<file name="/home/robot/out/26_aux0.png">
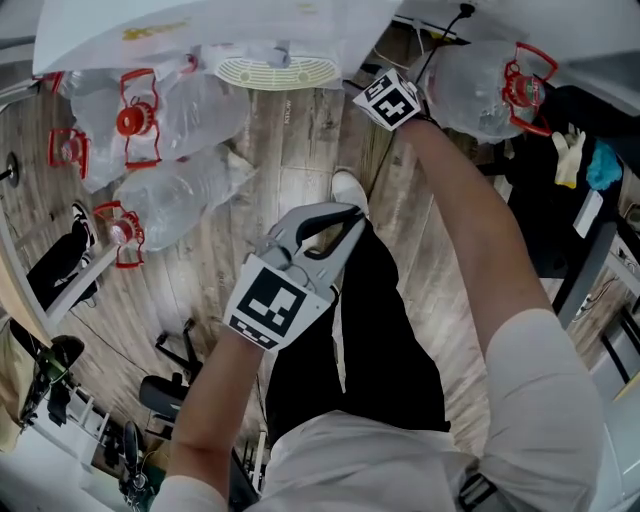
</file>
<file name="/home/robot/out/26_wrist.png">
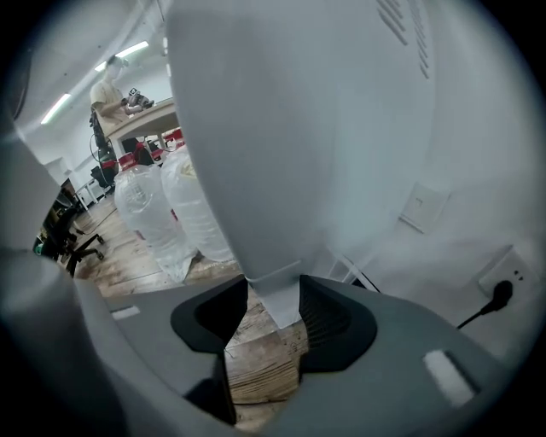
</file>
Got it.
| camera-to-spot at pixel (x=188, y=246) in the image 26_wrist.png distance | 526 millimeters |
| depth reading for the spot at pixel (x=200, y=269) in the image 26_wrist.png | 498 millimeters |
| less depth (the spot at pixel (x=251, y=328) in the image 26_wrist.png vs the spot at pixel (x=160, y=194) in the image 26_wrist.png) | the spot at pixel (x=251, y=328) in the image 26_wrist.png |
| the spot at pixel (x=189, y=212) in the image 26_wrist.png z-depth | 378 millimeters |
